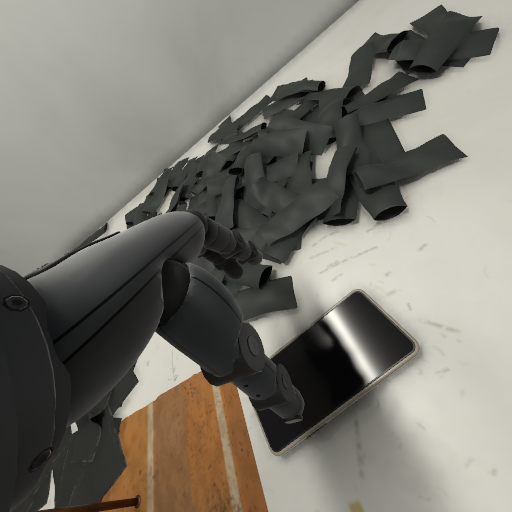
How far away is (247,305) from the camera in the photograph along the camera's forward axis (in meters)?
0.301

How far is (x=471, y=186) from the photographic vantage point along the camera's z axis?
0.241m

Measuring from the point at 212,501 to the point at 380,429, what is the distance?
7.02 inches

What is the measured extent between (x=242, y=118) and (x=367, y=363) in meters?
0.582

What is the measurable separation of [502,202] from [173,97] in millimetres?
695

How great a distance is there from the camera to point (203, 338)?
87 millimetres

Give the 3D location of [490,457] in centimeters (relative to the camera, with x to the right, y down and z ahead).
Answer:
(15.6, 13.4, 15.5)

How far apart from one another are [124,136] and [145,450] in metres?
0.700

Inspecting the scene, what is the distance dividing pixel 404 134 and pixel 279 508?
0.437 m

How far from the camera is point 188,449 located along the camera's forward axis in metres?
0.265

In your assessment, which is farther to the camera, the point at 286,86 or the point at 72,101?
the point at 72,101

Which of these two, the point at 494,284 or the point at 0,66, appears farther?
the point at 0,66

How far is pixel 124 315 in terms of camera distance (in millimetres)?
61

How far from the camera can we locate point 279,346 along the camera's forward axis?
26.7cm

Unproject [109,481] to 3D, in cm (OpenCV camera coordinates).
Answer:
(-18.6, 28.7, 29.7)

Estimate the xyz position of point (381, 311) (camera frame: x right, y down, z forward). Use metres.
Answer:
(0.119, 0.052, 0.220)

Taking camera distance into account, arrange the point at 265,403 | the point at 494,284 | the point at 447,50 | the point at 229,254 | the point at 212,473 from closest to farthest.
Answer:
the point at 265,403 < the point at 229,254 < the point at 494,284 < the point at 212,473 < the point at 447,50

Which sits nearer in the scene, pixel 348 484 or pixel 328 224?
pixel 348 484

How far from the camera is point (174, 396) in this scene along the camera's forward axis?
0.309 metres

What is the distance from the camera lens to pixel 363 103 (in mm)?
361

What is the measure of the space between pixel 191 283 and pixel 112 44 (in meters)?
0.701

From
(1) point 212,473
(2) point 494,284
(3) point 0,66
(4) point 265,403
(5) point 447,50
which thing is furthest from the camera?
(3) point 0,66

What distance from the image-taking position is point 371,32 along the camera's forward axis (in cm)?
48.2
